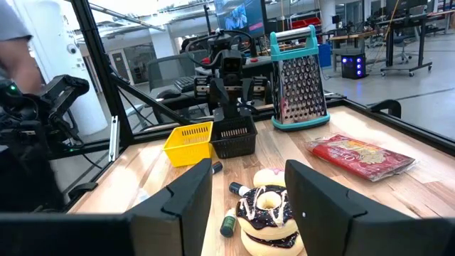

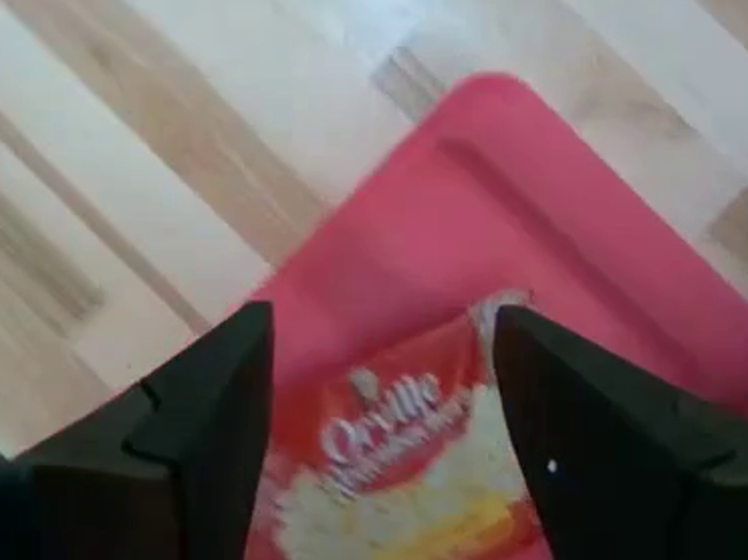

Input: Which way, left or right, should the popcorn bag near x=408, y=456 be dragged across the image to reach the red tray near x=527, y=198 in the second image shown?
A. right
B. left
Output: A. right
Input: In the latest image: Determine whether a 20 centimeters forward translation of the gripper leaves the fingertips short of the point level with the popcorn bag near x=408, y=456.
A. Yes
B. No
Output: B. No
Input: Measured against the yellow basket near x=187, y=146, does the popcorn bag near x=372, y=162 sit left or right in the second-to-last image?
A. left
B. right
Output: B. right
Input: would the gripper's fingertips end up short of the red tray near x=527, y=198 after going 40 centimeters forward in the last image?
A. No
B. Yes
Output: A. No
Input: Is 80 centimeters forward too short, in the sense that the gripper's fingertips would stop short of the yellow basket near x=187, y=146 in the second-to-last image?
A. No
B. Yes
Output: A. No
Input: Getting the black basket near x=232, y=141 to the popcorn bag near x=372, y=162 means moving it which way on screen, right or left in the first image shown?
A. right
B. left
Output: A. right
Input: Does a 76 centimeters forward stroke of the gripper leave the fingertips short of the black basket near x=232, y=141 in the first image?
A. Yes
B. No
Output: B. No
